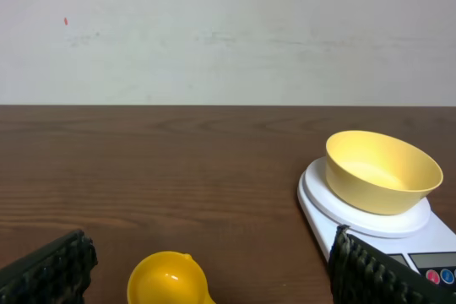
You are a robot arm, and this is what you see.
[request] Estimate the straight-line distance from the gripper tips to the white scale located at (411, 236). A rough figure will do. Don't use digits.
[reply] twenty-nine centimetres
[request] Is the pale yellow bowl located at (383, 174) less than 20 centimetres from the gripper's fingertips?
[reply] no
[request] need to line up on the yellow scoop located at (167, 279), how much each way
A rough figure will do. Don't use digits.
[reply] left by four centimetres, down by fourteen centimetres
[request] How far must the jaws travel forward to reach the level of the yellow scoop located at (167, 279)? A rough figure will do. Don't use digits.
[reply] ten centimetres
